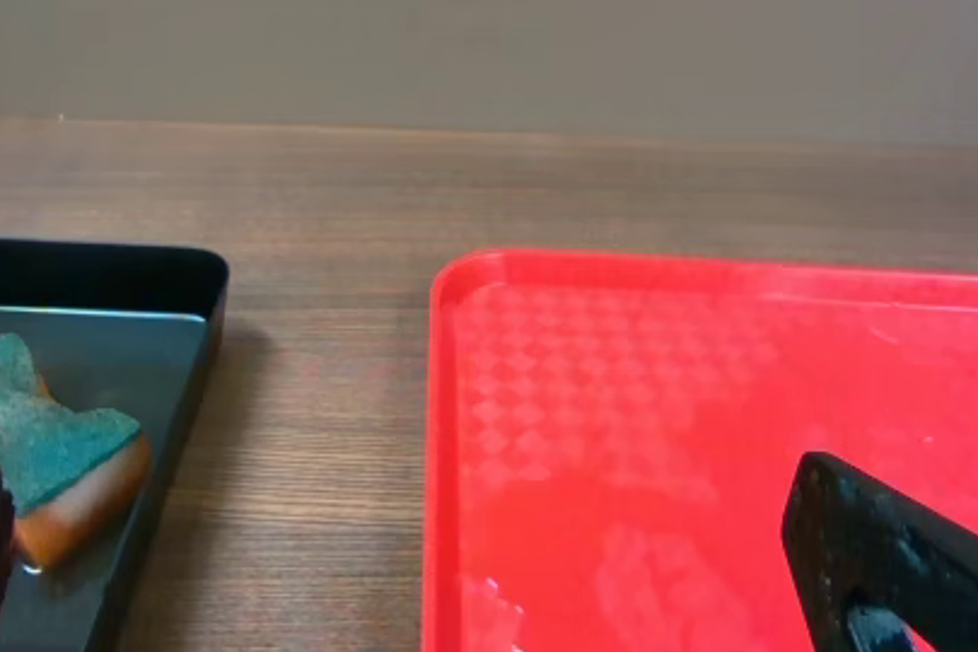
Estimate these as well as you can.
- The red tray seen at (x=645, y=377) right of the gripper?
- Yes.
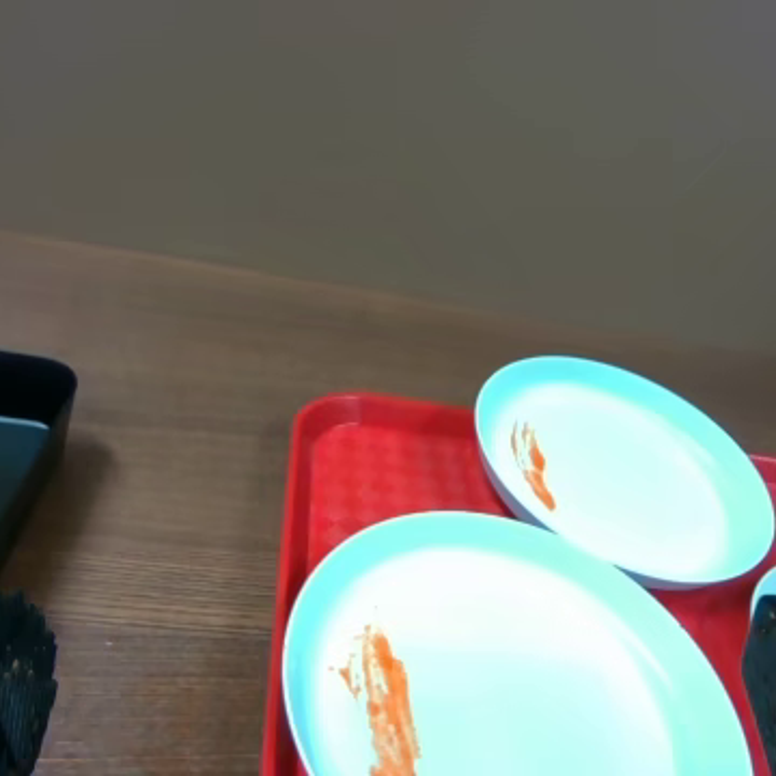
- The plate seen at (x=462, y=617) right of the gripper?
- Yes.
